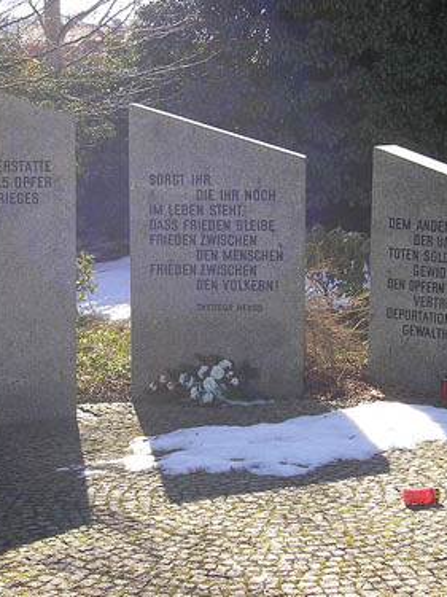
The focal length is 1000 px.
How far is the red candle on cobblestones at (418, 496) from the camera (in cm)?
462.1
